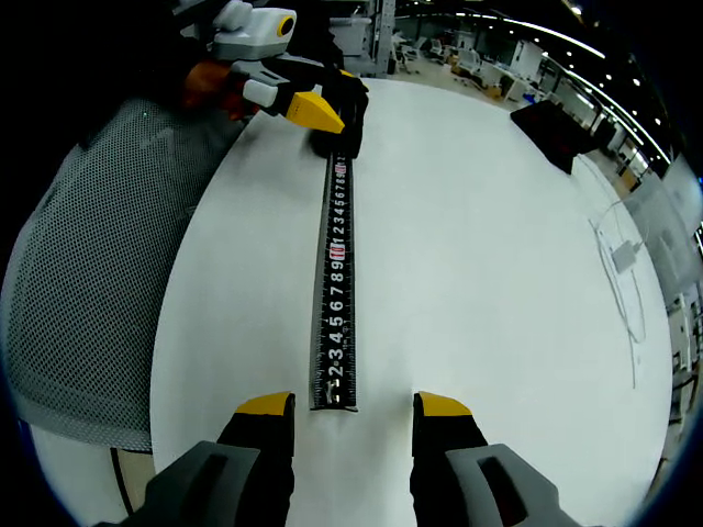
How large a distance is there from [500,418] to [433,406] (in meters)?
0.091

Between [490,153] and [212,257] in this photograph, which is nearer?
[212,257]

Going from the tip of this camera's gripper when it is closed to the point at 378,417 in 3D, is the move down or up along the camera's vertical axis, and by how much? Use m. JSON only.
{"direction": "down", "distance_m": 0.024}

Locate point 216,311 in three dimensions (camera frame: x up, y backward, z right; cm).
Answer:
(-2.4, -15.0, -10.0)

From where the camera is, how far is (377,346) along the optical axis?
0.475 feet

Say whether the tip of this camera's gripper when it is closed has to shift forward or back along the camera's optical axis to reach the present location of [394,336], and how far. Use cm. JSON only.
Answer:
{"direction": "forward", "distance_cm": 2.3}

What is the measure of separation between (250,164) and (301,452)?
0.896 ft

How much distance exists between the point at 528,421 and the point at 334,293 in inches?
7.27

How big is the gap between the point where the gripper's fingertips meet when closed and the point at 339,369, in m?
0.015

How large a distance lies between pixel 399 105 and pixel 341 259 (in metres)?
0.306

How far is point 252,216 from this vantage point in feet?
0.613

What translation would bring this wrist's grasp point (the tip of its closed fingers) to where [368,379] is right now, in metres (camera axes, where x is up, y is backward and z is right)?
(-0.001, -0.010, 0.006)

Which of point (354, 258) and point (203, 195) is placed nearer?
point (354, 258)

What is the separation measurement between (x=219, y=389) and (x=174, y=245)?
158 millimetres

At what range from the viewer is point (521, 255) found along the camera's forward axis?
180 millimetres

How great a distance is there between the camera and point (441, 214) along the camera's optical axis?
0.193 meters

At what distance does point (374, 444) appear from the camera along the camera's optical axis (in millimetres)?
118

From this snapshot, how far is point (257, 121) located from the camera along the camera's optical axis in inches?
10.62

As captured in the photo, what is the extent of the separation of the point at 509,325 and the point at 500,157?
9.71 inches

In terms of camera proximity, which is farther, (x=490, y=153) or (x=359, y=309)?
(x=490, y=153)

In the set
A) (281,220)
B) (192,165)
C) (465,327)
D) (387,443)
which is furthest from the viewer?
(192,165)

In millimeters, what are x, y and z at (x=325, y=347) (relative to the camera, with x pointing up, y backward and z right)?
(-41, -134, -16)

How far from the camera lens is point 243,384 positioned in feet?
0.427

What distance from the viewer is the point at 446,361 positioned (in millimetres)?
141

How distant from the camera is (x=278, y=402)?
0.281 ft

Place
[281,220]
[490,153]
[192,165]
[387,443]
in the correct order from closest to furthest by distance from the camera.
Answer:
[387,443], [281,220], [192,165], [490,153]

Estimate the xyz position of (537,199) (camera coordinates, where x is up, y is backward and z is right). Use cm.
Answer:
(10.4, -21.9, 24.0)
